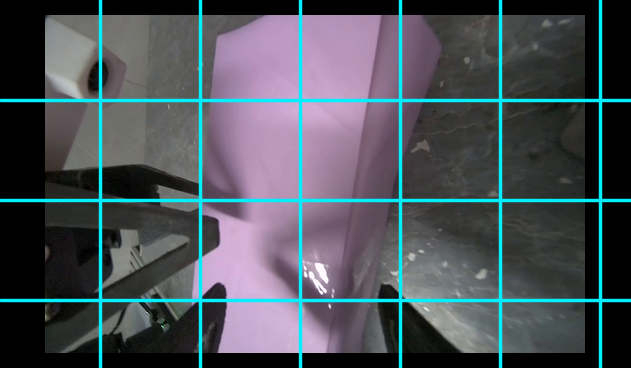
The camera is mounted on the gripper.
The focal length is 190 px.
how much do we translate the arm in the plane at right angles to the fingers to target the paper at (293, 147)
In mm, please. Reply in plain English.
About 4 mm to the left and 61 mm up.

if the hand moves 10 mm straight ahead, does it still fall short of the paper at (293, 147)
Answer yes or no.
Yes

